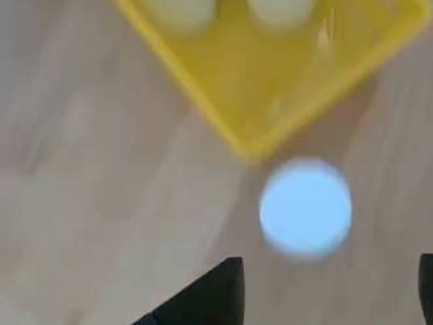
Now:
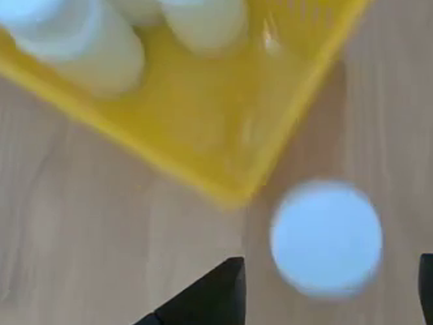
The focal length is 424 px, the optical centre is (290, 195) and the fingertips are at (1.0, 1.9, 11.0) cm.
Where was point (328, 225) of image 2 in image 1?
[309, 199]
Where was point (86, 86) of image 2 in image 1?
[158, 16]
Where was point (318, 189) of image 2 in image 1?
[310, 168]
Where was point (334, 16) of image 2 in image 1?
[381, 37]
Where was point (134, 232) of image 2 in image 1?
[152, 152]
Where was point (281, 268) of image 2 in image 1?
[264, 225]
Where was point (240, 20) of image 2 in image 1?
[305, 10]
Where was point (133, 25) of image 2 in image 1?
out of view
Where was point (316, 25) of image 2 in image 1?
[365, 39]
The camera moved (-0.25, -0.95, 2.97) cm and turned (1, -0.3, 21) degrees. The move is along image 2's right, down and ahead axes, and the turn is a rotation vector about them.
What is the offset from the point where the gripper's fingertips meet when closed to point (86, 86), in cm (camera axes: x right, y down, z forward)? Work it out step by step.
In image 1: (158, 16)
Lens distortion: small
With the camera's turn undone = (158, 16) rotated by (-1, 0.3, -21) degrees = (108, 83)
Disparity in x = 108 − 86 = 22 px
Pixels from centre = 108 − 290 = -182 px
Depth = (focal length × move right − pixels from centre × move ahead) ÷ disparity = (424 × (-0.25) − (-182) × 2.97) ÷ 22 = (-106 − (-540.54)) ÷ 22 = 434.54 ÷ 22 = 19.8 cm
Right of the camera = (x − centre x) × depth ÷ focal length = (86 − 290) × 19.8 ÷ 424 = -9.5 cm
Down from the camera = (y − centre y) × depth ÷ focal length = (86 − 195) × 19.8 ÷ 424 = -5.1 cm
Offset = (right, down, depth) − fingertips = (-9.5, -5.1, 19.8) − (1.0, 1.9, 11.0) = (-10.5, -7.0, 8.8) cm
If I closed now, would that point be between the fingertips? no
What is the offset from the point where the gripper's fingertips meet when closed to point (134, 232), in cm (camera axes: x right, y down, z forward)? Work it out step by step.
In image 1: (152, 152)
Lens distortion: small
With the camera's turn undone = (152, 152) rotated by (-1, 0.3, -21) degrees = (150, 211)
Disparity in y = 211 − 232 = -21 px
Pixels from centre = 211 − 195 = 16 px
Depth = (focal length × move down − pixels from centre × move ahead) ÷ disparity = (424 × (-0.95) − 16 × 2.97) ÷ (-21) = (-402.8 − 47.52) ÷ (-21) = -450.32 ÷ (-21) = 21.4 cm
Right of the camera = (x − centre x) × depth ÷ focal length = (134 − 290) × 21.4 ÷ 424 = -7.9 cm
Down from the camera = (y − centre y) × depth ÷ focal length = (232 − 195) × 21.4 ÷ 424 = 1.9 cm
Offset = (right, down, depth) − fingertips = (-7.9, 1.9, 21.4) − (1.0, 1.9, 11.0) = (-8.9, 0.0, 10.4) cm
If I closed now, would that point be between the fingertips? no
